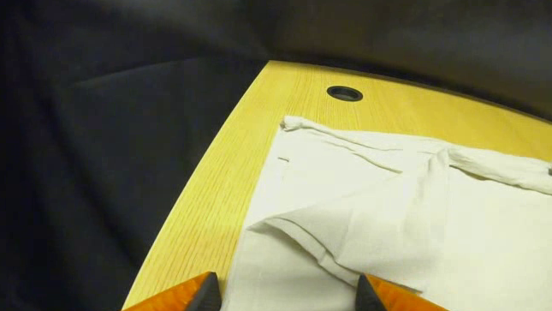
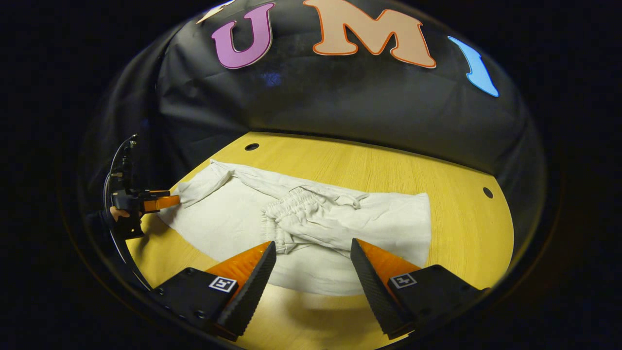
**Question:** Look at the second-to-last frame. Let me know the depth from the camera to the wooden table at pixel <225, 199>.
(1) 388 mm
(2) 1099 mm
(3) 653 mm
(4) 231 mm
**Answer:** 4

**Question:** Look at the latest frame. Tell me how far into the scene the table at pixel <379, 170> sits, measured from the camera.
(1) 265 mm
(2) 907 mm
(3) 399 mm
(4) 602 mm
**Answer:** 3

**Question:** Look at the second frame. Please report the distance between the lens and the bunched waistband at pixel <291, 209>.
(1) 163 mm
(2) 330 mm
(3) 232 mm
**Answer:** 3

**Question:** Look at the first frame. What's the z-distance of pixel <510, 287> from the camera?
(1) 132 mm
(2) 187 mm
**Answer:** 1

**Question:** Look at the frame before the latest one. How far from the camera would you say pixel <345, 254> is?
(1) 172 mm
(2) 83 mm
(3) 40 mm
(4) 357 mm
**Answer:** 1

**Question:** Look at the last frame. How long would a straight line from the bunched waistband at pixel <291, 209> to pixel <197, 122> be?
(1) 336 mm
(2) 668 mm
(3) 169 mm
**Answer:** 2

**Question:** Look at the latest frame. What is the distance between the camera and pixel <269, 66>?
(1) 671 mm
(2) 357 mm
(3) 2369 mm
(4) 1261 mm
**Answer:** 2

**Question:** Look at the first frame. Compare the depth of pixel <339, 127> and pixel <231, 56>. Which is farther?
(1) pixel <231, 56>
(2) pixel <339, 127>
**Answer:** 1

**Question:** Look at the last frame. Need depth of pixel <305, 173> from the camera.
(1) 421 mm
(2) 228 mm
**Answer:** 1

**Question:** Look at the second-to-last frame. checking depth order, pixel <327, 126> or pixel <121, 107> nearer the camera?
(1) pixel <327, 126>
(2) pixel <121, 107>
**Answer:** 1

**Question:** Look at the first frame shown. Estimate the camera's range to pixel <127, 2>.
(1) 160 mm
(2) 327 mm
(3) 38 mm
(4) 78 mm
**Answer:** 2

